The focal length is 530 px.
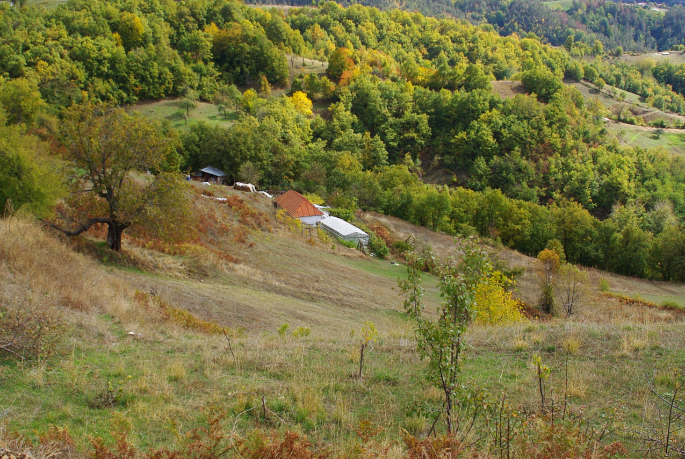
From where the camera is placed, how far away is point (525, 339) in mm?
11520

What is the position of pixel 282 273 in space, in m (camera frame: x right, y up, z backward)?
(-2.71, -1.90, -23.27)

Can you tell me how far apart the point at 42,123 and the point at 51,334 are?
4056 cm

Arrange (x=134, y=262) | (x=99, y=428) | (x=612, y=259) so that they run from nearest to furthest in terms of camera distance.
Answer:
(x=99, y=428), (x=134, y=262), (x=612, y=259)

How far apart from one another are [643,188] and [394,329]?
240 ft

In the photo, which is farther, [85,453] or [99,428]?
[99,428]

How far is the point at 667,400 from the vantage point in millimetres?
6865

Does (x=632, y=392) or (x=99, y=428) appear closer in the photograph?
(x=99, y=428)

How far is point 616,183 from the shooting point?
236 feet

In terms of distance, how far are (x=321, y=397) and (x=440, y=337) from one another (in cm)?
234

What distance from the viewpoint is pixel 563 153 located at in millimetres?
78576

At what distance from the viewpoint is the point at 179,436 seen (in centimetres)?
579

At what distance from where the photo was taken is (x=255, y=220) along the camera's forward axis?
31.8 m

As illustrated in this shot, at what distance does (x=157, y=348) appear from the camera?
1002 cm

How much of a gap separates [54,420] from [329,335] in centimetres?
773

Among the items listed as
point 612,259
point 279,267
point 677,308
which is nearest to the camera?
point 279,267

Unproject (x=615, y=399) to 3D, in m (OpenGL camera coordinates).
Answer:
(4.01, -2.49, -8.18)

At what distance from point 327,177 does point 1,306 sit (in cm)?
4824

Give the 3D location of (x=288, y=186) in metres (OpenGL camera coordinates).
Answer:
(-5.82, 4.60, -55.56)

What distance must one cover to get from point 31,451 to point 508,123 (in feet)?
269

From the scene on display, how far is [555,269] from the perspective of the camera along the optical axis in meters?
32.4

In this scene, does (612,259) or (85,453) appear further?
(612,259)

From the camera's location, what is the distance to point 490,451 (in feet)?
18.9
